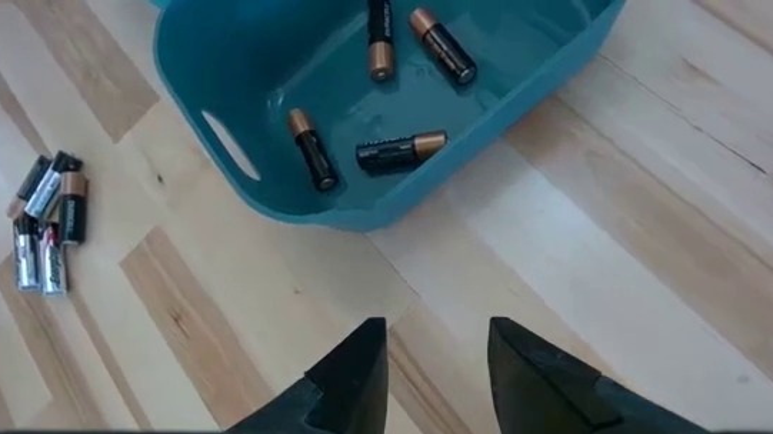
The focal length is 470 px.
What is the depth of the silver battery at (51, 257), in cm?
32.4
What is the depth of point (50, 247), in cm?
30.7
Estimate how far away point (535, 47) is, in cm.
24.4
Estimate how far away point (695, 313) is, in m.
0.204
